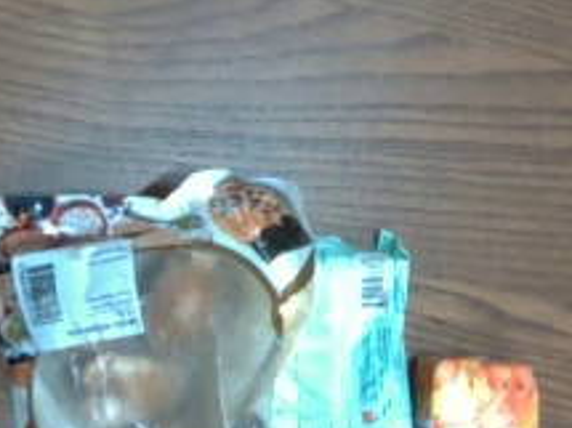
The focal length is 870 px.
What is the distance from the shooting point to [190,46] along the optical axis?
1.268 feet

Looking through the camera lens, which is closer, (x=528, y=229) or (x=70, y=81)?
(x=70, y=81)

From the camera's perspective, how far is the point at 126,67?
1.237ft

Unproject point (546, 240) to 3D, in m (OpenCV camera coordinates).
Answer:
(0.129, 0.013, 0.444)

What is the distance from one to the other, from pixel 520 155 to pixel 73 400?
0.245 metres

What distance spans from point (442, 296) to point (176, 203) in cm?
14.1

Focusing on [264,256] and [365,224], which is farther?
[365,224]

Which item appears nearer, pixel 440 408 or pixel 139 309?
pixel 139 309

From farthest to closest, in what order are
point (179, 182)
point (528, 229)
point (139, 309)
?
1. point (528, 229)
2. point (179, 182)
3. point (139, 309)

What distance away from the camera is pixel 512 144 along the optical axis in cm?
43.9

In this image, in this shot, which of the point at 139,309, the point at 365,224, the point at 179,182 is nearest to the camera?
the point at 139,309

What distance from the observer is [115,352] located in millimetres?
361

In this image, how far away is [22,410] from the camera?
1.172ft

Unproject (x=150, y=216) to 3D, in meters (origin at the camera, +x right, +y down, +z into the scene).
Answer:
(-0.059, 0.001, 0.372)

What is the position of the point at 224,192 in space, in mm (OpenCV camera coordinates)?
(-27, -9, 375)

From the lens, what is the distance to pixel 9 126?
0.360 metres

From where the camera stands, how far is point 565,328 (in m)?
0.446

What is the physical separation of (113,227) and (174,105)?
0.062 meters

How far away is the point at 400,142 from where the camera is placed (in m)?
0.419

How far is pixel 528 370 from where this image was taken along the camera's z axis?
0.412 metres

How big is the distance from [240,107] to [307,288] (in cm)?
8.8

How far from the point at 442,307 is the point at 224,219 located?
12.4 cm

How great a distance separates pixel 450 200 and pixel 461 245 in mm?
22
